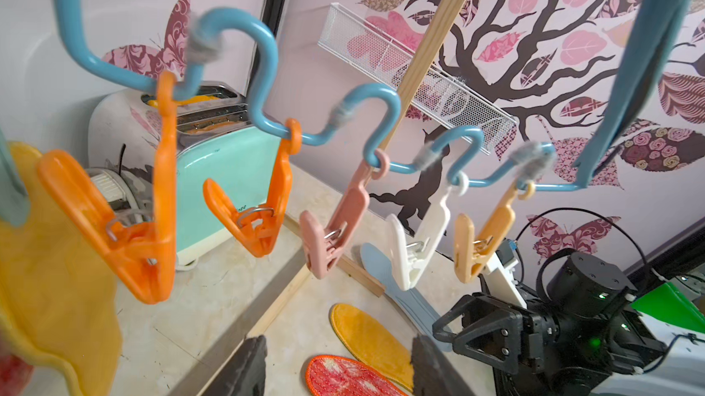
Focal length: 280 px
is the yellow insole located at (362, 334) left of the jaws
Reply YES or NO.
NO.
Is it a move to the right to line the TCP up with the red insole located at (351, 389)? Reply YES or NO.
YES.
How distant is the mint-green toaster located at (226, 151) from the gripper fingertips (cm)?
34.6
How far past the fingertips, in the pointing direction, is the yellow insole located at (362, 334) (cm)?
25.4
by how far is the red insole located at (351, 389) above or below the gripper axis in the wrist cam image
(Unit: cm)
31.9 down
How much reach is still needed along the approach axis to get level with the red insole located at (351, 389) (cm)?
17.2
